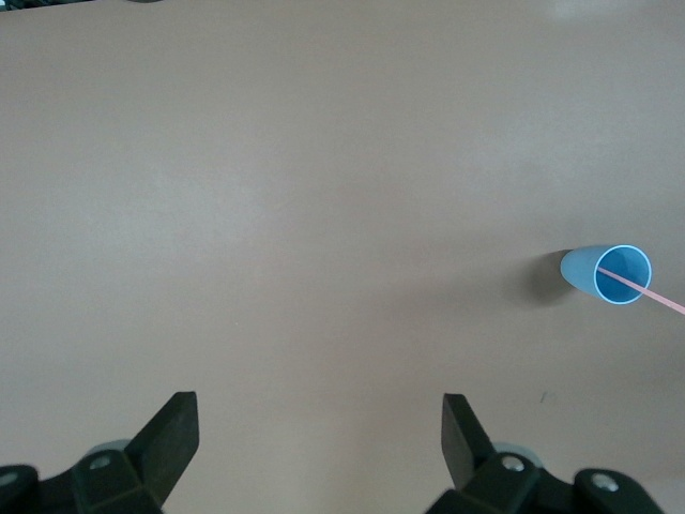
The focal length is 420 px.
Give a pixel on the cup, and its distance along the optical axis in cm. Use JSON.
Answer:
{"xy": [584, 270], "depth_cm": 56.6}

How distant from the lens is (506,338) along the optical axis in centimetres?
64.8

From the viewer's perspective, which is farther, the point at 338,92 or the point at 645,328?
the point at 645,328

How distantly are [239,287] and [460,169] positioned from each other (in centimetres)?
37.8

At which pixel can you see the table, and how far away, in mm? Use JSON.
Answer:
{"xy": [318, 411], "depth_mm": 648}

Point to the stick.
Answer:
(656, 297)

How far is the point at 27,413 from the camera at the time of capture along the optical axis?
633 mm

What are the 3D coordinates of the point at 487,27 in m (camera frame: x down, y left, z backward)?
(-0.346, -0.209, -0.607)

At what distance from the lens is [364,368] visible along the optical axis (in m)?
0.645

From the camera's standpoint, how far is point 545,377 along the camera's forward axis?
656 mm

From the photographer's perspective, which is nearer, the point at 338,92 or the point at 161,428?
the point at 161,428

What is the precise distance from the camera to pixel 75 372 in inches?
24.79

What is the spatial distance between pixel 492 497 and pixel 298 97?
0.599 m

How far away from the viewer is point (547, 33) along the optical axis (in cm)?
61.1

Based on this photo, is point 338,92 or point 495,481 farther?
point 338,92

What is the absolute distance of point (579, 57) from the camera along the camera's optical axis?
61.5 cm

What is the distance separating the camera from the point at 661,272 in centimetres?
64.5

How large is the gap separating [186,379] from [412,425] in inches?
14.18

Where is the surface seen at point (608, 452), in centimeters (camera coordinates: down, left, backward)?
(31.1, -42.8, -67.0)

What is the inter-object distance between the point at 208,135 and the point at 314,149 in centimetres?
15.6
